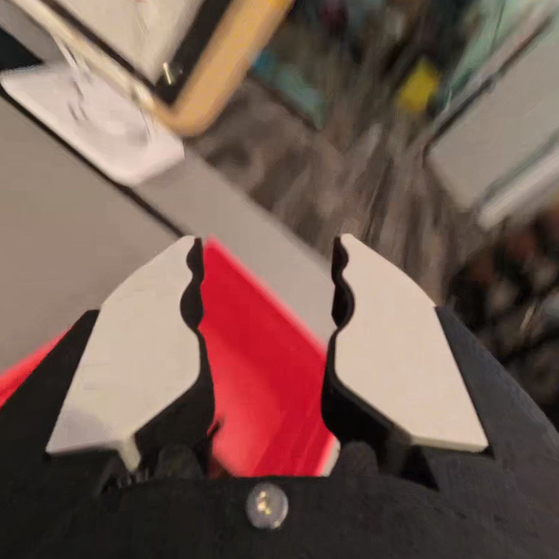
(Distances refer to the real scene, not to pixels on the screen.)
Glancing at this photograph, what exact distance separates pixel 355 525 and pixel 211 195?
1.861 ft

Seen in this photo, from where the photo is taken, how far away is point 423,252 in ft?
8.796

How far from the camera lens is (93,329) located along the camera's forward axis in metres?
0.086

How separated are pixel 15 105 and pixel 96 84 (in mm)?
140

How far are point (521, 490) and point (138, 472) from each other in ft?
0.212

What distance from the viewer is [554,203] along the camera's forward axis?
2.440 m

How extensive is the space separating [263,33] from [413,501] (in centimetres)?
42.5

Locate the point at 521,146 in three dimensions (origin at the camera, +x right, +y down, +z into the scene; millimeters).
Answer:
(2410, -1346, 3516)

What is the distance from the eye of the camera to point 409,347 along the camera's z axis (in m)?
0.082

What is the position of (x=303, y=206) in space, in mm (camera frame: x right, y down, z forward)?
(143, -454, 2126)

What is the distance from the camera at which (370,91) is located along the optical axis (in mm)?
4716

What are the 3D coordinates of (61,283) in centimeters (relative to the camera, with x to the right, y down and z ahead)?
(-23.0, 0.2, 36.7)

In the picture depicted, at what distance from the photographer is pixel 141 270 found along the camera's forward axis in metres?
0.106

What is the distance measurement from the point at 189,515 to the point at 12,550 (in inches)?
0.98

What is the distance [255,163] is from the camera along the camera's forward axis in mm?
2110

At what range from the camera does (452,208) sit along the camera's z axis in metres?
3.712

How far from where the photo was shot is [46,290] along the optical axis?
1.165 ft

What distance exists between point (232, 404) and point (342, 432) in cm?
34.2
